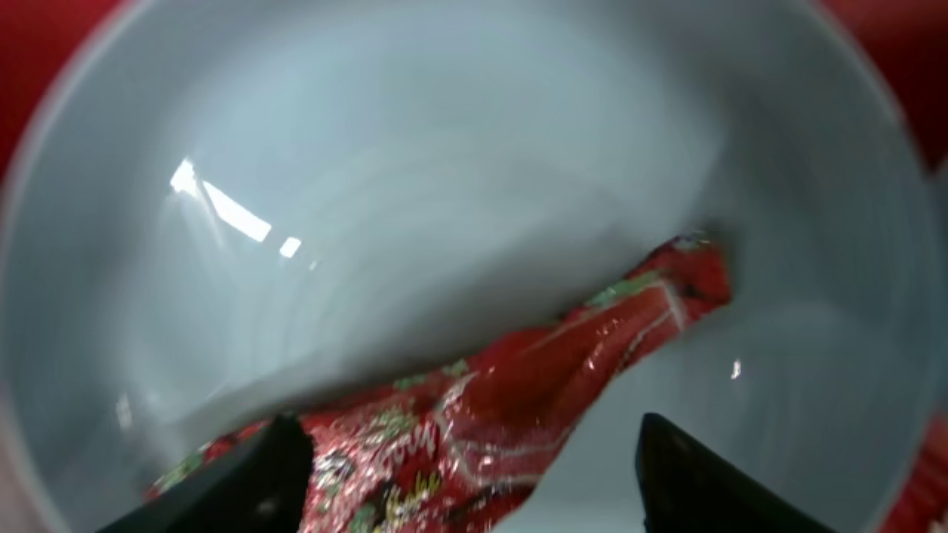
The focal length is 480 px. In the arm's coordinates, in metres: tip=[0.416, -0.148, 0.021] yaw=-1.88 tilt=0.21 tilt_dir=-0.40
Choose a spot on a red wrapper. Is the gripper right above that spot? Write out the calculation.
Red wrapper: at (439, 444)
Spot straight below the gripper: (470, 415)
Gap right in the picture ≈ -0.006 m
Gap up in the picture ≈ -0.006 m
Picture right, in the arm's axes = (cos(yaw), sin(yaw)) = (cos(-1.88), sin(-1.88)) = (-0.304, -0.953)
Picture up, in the arm's axes = (-sin(yaw), cos(yaw)) = (0.953, -0.304)
Move = gap right · picture right + gap up · picture up = -0.006 · (-0.304, -0.953) + (-0.006) · (0.953, -0.304) = (-0.004, 0.008) m
Target = tip + move = (0.416, -0.148) + (-0.004, 0.008) = (0.412, -0.140) m
Length of the move = √((-0.004)² + 0.008²) = 0.009 m
Lined up (within 0.02 m)? 0.009 < 0.02, so yes
